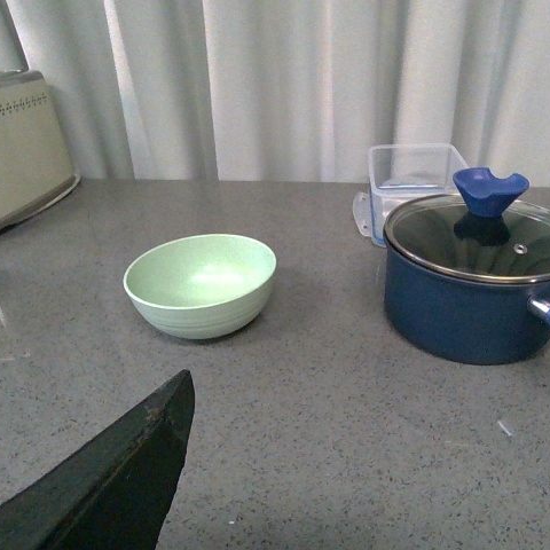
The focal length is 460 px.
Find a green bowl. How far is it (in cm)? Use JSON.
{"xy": [198, 287], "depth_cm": 46.6}
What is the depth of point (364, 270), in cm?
51.6
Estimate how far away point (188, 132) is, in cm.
75.5
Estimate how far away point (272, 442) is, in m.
0.312
